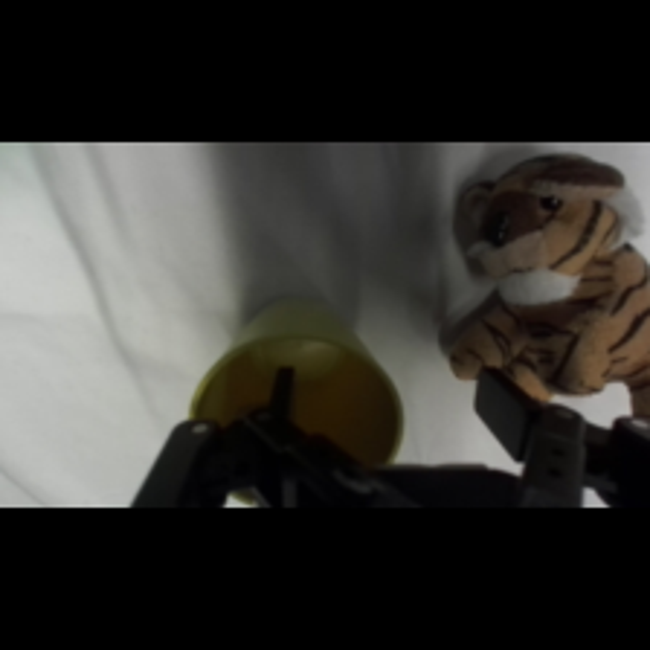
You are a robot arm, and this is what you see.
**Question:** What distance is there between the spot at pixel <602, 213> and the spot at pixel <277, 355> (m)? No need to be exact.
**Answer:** 0.15 m

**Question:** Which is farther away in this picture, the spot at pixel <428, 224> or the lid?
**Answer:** I don't see the lid anywhere in the frame.

